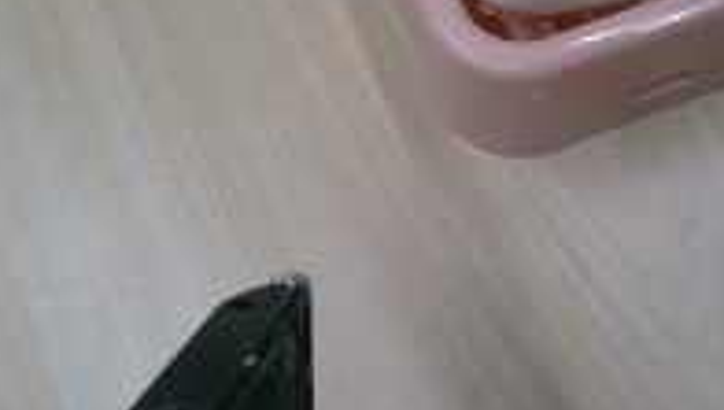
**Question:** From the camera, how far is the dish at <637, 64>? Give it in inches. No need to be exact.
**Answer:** 6

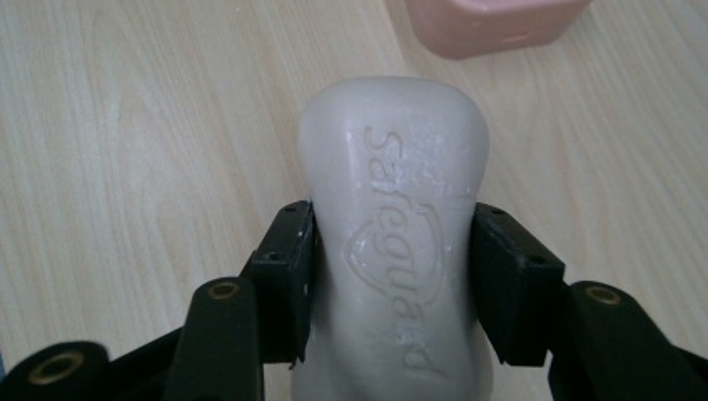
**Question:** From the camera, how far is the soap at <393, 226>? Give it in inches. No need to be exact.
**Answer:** 3

